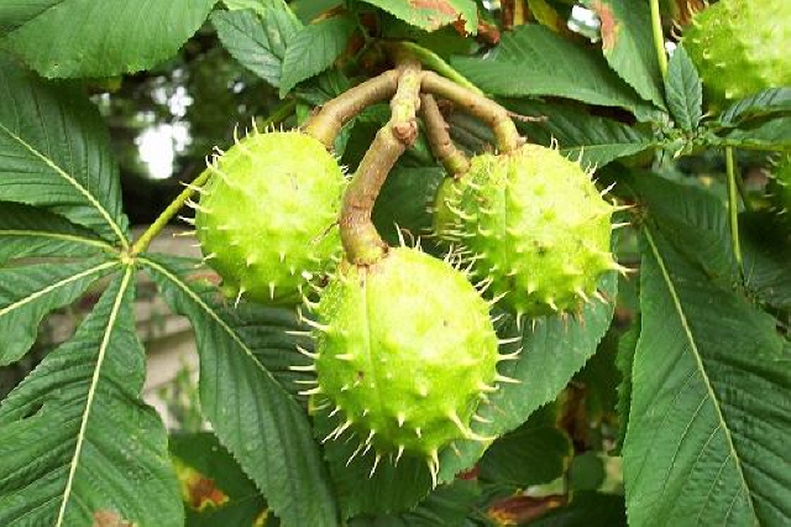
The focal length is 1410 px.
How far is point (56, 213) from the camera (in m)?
0.473
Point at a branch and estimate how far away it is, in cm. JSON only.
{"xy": [380, 168], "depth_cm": 37.6}
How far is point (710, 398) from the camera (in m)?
0.449
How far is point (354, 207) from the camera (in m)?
0.376
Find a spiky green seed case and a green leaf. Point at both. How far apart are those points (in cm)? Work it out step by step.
Spiky green seed case: at (404, 351), depth ≈ 35.9 cm
Green leaf: at (249, 403), depth ≈ 45.1 cm
Difference in the image plane ≈ 5.4 cm
Depth difference = 45.1 - 35.9 = 9.2 cm
Straight-line distance = sqrt(difference in the image plane^2 + depth difference^2) = sqrt(5.4^2 + 9.2^2) = 10.7 cm
